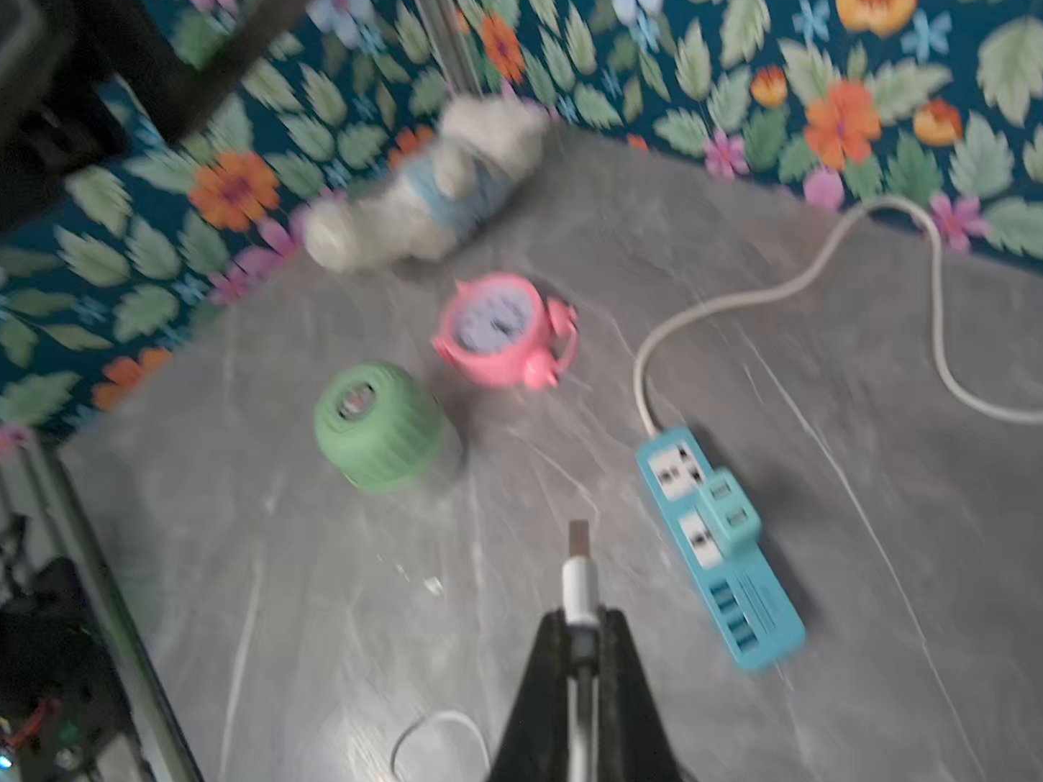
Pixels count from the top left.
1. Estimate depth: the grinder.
Approximately 36.4 cm
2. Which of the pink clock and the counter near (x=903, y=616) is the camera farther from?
The pink clock
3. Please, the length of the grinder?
Approximately 12.4 cm
